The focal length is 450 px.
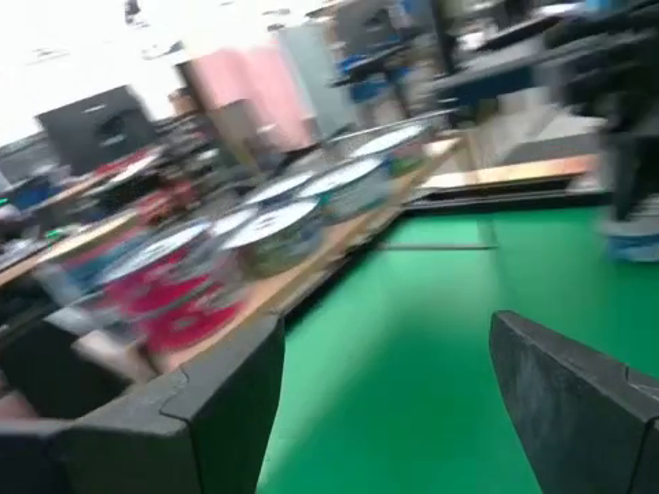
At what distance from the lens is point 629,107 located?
1.013 feet

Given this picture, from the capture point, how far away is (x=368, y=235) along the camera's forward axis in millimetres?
700

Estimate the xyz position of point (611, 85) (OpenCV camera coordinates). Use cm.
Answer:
(19.9, -11.4, 30.4)

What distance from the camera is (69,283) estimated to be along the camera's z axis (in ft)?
1.182

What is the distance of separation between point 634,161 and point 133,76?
16.332ft

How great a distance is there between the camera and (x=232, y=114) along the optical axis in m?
4.107

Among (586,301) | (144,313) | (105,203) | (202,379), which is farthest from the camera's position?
(105,203)

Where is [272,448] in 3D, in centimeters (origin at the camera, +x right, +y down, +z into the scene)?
(-5.2, 18.3, 40.4)

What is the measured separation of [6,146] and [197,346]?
14.630 feet

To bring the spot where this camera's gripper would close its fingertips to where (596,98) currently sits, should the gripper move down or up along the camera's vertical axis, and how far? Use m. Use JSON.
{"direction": "up", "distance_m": 0.132}

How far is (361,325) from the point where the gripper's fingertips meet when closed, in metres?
0.419

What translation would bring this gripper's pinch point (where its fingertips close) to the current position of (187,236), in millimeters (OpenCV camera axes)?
(-113, -27, 203)

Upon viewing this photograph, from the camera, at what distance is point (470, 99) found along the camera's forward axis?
36.70 inches

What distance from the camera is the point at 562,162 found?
658 mm

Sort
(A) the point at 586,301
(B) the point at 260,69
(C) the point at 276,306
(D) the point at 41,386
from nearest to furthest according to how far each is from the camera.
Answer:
(C) the point at 276,306 → (A) the point at 586,301 → (D) the point at 41,386 → (B) the point at 260,69

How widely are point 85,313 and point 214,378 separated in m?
0.353

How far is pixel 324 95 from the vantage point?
5.202m

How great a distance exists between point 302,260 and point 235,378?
0.287 meters

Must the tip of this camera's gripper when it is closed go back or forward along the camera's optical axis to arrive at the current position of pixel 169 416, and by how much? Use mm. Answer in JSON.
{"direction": "back", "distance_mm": 50}

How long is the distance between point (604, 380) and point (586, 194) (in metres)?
0.546

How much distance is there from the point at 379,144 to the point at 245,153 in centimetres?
379.9

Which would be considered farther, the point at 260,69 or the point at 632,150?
the point at 260,69

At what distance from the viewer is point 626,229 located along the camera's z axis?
413 millimetres

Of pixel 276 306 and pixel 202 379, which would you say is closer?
pixel 202 379

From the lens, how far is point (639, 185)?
31.9cm

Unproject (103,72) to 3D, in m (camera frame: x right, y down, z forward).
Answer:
(-2.174, -1.687, 4.365)

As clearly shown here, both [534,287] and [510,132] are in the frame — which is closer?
[534,287]
